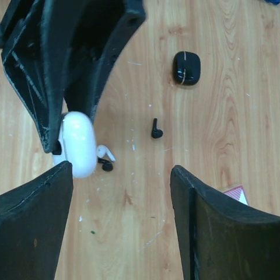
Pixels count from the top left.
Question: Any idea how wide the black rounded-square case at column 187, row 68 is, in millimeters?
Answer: 43 millimeters.

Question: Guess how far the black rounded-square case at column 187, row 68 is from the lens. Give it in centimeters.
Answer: 38.2 centimeters.

